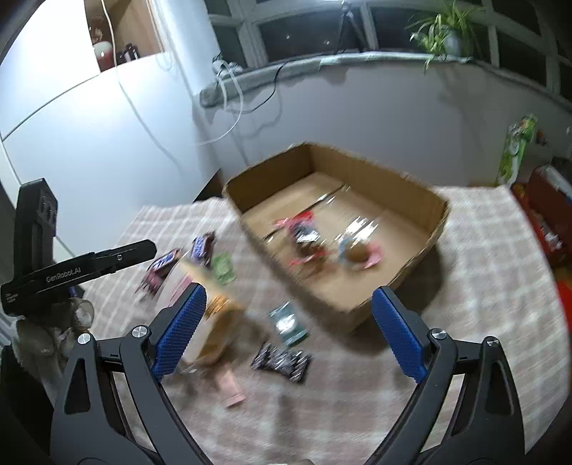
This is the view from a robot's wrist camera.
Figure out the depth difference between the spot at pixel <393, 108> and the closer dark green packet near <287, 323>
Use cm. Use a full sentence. The spot at pixel <393, 108> is farther from the camera than the dark green packet near <287, 323> by 31.8 cm.
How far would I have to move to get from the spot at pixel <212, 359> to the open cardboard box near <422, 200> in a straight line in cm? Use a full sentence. The vector from the spot at pixel <212, 359> to the open cardboard box near <422, 200> has a length of 27.2 cm.
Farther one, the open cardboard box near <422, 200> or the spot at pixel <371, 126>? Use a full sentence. Measured from the camera, the farther of the open cardboard box near <422, 200> and the spot at pixel <371, 126> is the spot at pixel <371, 126>.
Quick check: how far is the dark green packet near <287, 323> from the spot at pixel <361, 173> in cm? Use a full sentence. The dark green packet near <287, 323> and the spot at pixel <361, 173> are 21.3 cm apart.
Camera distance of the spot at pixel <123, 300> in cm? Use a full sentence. The camera is separated from the spot at pixel <123, 300> by 26.7 cm.
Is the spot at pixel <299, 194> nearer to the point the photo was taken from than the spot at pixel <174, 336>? no
